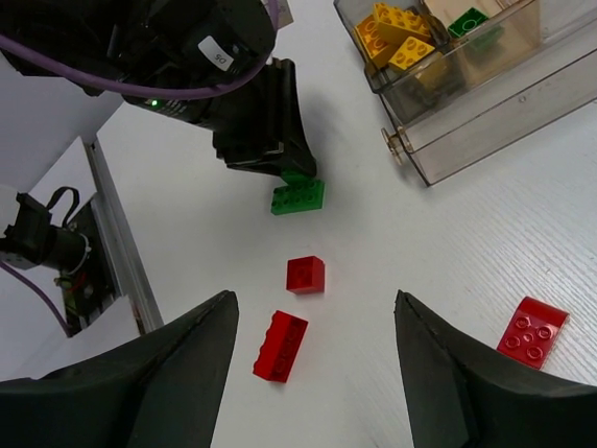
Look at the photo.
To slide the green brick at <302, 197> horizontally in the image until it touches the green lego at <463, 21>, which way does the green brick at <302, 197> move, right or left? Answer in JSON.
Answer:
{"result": "right"}
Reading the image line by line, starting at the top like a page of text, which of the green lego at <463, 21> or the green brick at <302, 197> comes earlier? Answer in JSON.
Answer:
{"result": "the green lego"}
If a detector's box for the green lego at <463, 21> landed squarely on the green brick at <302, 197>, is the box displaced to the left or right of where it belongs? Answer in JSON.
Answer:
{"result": "left"}
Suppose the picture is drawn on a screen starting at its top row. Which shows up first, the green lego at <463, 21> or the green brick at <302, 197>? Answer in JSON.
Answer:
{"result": "the green lego"}
